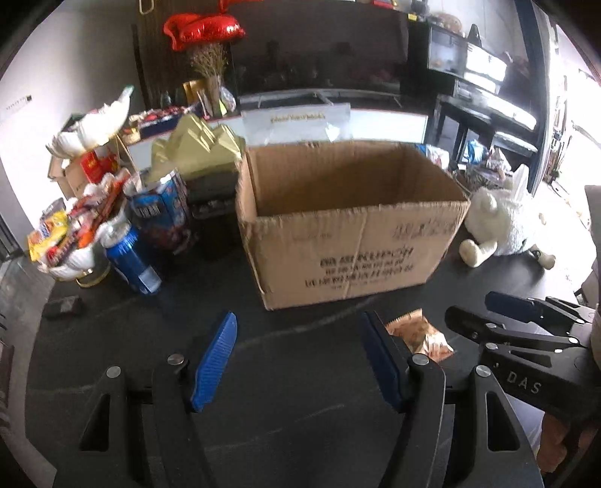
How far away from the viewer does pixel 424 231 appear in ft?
0.68

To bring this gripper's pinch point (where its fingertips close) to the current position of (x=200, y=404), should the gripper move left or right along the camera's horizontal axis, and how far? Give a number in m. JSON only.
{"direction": "left", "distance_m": 0.034}

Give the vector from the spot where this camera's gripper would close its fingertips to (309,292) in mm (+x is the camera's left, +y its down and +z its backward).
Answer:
(-14, 9, -133)

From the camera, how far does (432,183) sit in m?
0.25

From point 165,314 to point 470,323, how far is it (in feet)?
1.14

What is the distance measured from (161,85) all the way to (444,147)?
2342mm

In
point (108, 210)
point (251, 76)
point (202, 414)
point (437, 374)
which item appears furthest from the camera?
point (251, 76)

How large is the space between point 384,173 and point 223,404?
0.37m

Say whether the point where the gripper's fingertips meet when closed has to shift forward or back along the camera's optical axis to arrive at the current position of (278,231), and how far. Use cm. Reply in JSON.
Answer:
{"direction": "forward", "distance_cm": 5.3}

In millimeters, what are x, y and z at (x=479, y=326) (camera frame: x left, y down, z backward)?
(-116, 45, -108)

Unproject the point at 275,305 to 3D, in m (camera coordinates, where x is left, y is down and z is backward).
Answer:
(0.027, 0.061, -0.276)

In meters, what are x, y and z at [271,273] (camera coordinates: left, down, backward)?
(0.026, 0.018, -0.224)

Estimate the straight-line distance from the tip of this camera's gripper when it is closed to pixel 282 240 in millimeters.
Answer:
78

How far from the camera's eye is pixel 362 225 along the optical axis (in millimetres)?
191

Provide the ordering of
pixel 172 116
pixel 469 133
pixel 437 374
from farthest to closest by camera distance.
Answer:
pixel 469 133 → pixel 172 116 → pixel 437 374

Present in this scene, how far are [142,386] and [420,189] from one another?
34.5 cm

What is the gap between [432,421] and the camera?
0.04 m

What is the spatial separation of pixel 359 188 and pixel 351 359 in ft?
0.79

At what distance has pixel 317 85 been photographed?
1221mm

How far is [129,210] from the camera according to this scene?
0.915 ft

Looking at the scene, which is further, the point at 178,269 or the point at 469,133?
the point at 469,133

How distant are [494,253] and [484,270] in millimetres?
52

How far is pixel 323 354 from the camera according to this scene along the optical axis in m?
0.25

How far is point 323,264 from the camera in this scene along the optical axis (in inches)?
8.86

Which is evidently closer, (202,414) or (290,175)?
(202,414)

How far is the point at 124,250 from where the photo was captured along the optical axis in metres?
0.24

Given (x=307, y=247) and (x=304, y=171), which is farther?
(x=304, y=171)
